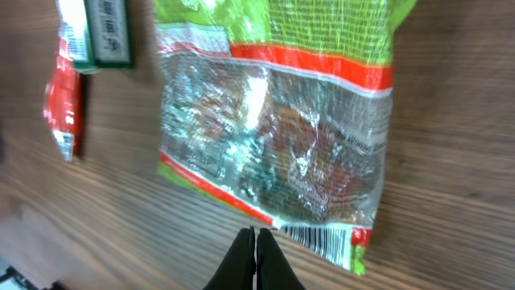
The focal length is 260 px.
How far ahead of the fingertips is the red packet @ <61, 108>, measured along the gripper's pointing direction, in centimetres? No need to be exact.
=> 15
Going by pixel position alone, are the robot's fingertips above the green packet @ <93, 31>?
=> no
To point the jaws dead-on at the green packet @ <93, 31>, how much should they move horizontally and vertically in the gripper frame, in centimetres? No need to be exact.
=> left by 10 and up by 7
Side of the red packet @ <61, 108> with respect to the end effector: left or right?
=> left
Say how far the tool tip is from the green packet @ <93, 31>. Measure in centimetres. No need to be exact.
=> 17
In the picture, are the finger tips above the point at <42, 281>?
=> yes
